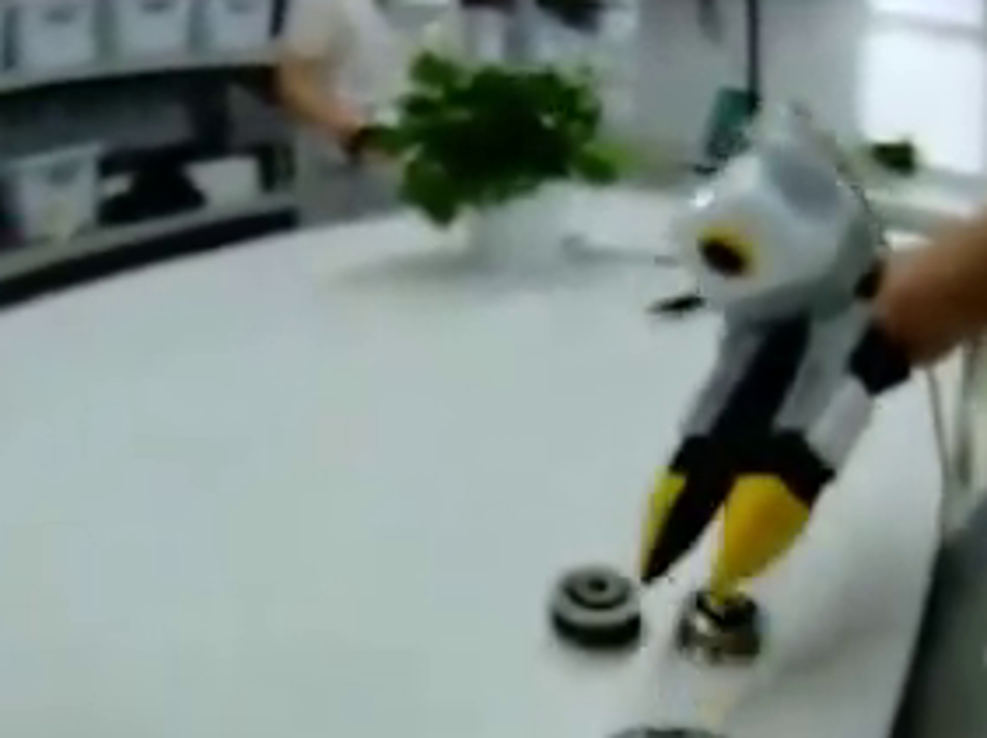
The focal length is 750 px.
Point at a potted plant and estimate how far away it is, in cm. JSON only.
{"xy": [488, 141], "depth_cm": 86.9}
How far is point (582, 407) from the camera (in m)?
0.559
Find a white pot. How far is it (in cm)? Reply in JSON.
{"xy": [519, 236], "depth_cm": 95.2}
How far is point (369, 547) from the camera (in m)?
0.391
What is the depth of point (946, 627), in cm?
33.7
